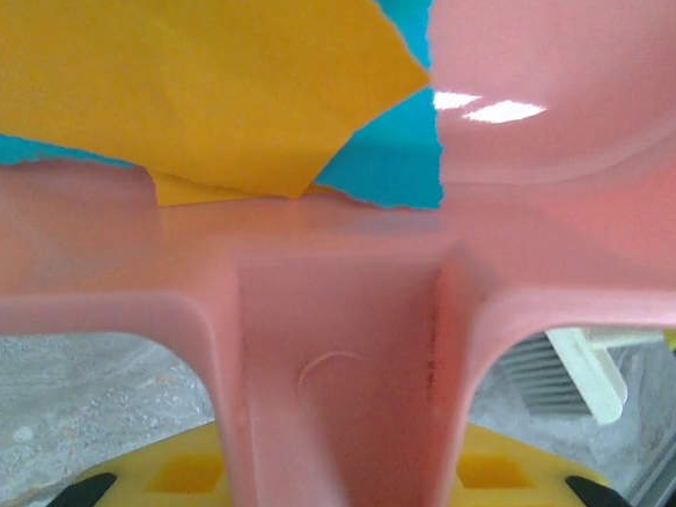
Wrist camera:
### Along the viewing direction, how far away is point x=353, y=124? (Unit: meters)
0.063m

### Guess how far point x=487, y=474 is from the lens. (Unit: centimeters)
7.1cm

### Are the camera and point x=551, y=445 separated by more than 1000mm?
no

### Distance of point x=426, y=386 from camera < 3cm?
no

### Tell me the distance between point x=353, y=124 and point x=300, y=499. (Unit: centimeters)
5.2cm

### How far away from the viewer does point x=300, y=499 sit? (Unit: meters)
0.061m

